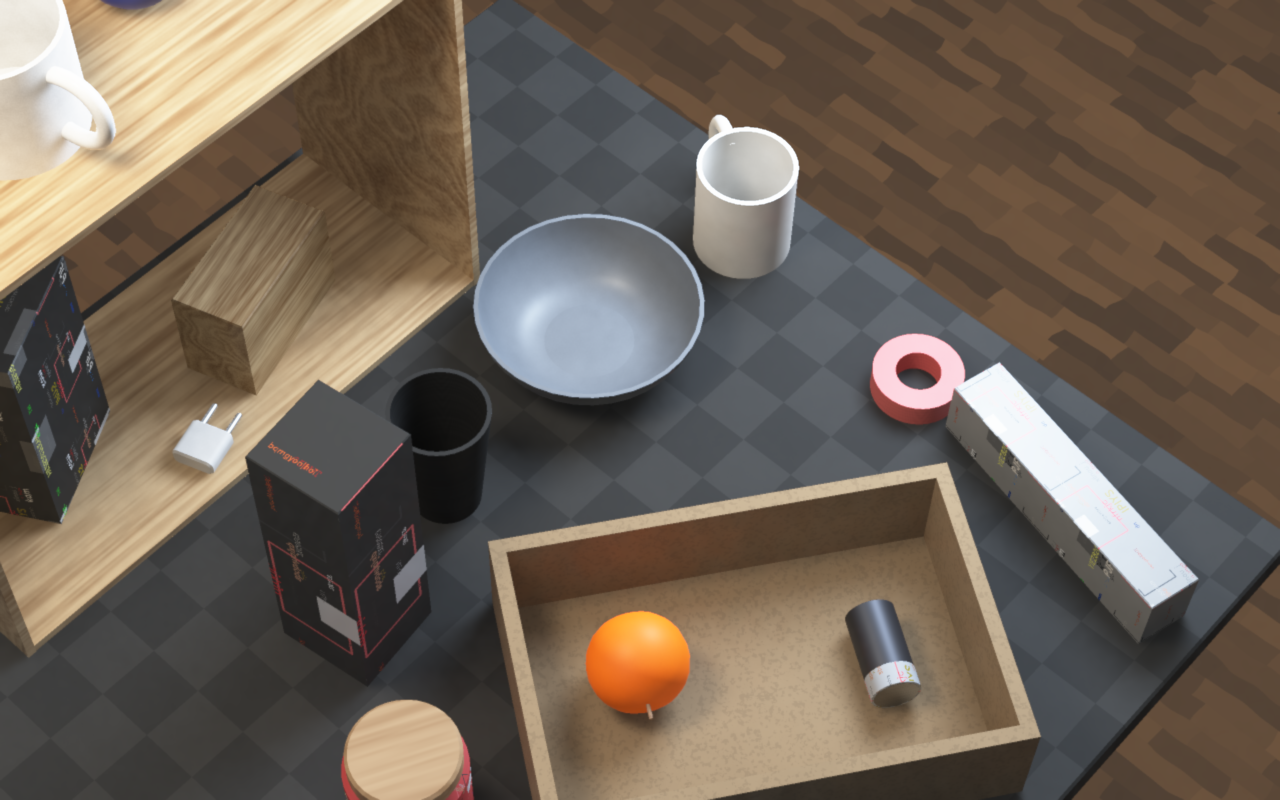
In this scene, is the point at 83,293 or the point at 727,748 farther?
the point at 83,293

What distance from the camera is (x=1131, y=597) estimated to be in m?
1.497

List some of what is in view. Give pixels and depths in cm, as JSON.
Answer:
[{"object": "block", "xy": [254, 289], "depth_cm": 156.7}]

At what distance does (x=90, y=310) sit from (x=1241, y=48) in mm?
1604

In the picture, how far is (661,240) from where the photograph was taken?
1647mm

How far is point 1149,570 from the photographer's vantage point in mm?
1496

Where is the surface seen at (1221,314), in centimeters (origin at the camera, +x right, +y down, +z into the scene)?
(63.3, -9.3, 254.4)

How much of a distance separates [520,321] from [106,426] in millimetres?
294

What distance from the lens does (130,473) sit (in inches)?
62.03

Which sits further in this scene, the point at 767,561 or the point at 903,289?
the point at 903,289

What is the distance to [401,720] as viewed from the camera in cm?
137.2

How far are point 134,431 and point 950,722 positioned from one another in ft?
1.912

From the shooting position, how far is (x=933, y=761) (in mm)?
1393

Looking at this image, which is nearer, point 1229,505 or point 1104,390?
point 1229,505

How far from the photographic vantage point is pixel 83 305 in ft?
8.294

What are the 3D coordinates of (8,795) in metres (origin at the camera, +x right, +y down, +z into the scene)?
(-0.391, 0.245, 1.446)

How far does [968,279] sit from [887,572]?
107.0 cm

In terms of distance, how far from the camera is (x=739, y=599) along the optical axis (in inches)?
60.26
